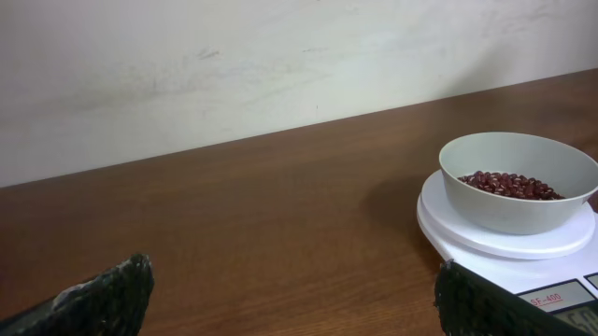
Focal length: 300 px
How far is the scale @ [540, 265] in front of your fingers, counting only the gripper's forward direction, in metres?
0.117 metres
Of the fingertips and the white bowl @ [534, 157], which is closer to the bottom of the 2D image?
the fingertips
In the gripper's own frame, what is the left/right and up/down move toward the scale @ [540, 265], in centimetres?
right by 20.0 centimetres / down by 10.9 centimetres
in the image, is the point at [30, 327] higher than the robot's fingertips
no
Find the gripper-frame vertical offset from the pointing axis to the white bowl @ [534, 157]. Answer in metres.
down by 0.050 metres
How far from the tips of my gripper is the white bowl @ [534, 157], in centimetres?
31.9 centimetres
